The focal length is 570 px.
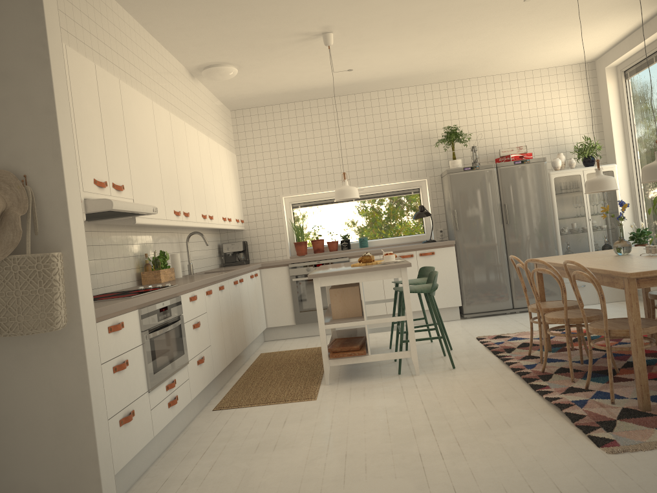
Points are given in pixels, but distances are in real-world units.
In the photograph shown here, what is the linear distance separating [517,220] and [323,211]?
2.40 m

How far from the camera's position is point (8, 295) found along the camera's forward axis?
2.30m

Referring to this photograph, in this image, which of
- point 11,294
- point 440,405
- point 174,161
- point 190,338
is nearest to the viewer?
point 11,294

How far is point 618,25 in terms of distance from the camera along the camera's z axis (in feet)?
18.8

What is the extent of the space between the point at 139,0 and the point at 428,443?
340 centimetres

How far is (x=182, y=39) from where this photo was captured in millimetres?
4712

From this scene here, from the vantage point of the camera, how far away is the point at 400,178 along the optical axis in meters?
7.20

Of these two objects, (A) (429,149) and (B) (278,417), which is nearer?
(B) (278,417)

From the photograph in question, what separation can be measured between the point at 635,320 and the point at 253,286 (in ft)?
13.3

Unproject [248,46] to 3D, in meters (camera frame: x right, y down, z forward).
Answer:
(-0.71, -1.77, 5.07)

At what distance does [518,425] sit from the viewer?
3091 mm

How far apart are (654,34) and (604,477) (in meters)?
4.96

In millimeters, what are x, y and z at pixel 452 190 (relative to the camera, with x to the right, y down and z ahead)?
(1439, -650, 6659)

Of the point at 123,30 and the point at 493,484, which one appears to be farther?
the point at 123,30

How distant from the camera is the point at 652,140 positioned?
6283mm

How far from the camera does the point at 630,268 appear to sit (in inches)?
124

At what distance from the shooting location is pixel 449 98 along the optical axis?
7.15 meters

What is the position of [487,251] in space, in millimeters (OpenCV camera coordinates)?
(1839, 56, 6645)

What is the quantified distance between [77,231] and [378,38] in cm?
373

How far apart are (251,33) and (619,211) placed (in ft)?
15.1

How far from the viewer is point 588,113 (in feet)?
23.2

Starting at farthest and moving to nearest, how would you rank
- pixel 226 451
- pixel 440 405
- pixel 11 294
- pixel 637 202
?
pixel 637 202 → pixel 440 405 → pixel 226 451 → pixel 11 294
